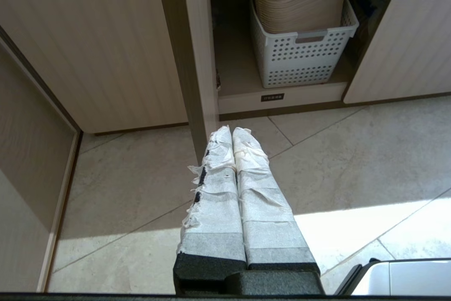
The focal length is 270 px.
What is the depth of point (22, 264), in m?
0.608
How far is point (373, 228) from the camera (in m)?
0.694
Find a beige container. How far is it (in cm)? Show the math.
Pixel: (287, 16)
Edge pixels: (258, 16), (340, 16)
Span in the image = 340 - 258 = 82 px
Actual span: about 23.0 cm
Depth = focal length * actual span / span in the image = 270 * 23.0 / 82 = 75.7 cm
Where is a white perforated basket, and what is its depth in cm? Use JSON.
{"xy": [296, 61], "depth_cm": 78.8}
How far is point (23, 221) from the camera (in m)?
0.624
